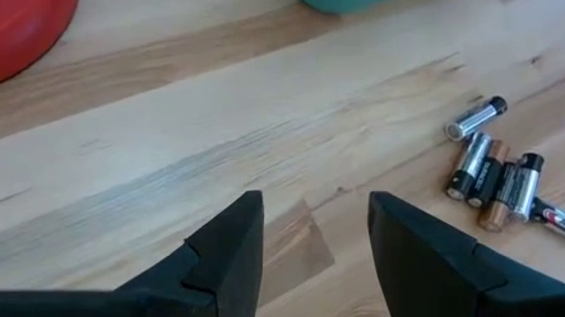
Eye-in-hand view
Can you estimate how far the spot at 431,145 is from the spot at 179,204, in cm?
16.7 centimetres

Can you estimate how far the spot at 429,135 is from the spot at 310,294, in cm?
13.2 centimetres

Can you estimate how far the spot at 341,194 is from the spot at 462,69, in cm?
14.1 centimetres

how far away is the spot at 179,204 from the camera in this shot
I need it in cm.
21.8 centimetres

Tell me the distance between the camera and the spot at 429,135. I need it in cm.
27.7 centimetres

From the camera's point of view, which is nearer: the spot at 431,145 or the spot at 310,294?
the spot at 310,294

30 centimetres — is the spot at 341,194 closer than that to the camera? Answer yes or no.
yes

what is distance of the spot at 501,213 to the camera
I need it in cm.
26.2 centimetres

